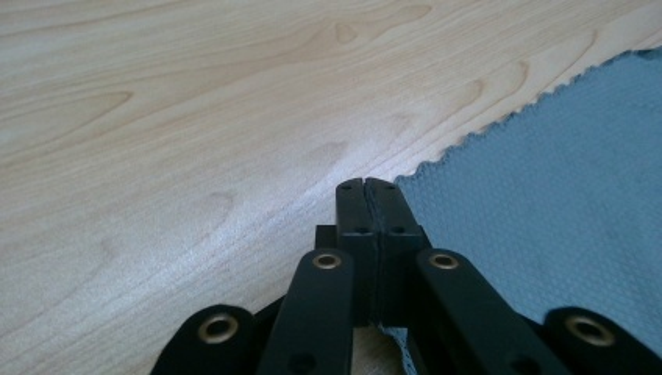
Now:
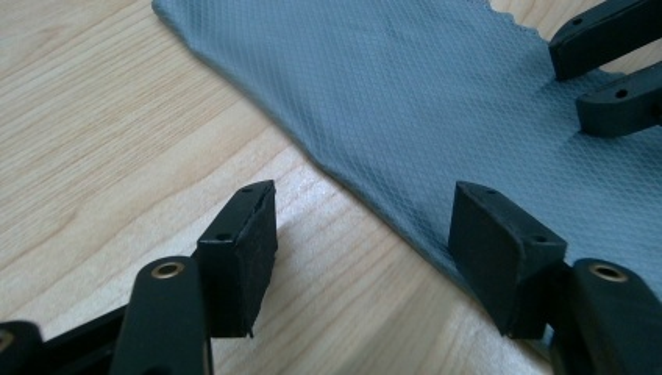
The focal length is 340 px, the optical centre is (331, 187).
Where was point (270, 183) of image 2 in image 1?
on the gripper
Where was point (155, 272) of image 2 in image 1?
on the gripper
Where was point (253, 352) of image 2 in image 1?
out of view
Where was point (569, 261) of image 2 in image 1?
on the gripper
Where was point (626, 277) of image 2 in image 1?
on the gripper
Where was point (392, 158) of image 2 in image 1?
out of view
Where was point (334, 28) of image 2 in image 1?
out of view
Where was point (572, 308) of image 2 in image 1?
on the gripper
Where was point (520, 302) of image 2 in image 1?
on the gripper
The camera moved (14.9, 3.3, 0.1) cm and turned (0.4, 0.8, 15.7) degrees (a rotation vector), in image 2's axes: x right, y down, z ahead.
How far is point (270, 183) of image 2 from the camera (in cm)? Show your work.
Same point in image 1: it moves with the camera, so can't triangulate
Depth ≈ 9.0 cm
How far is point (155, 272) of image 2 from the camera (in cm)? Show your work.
Same point in image 1: it moves with the camera, so can't triangulate
Depth ≈ 6.5 cm
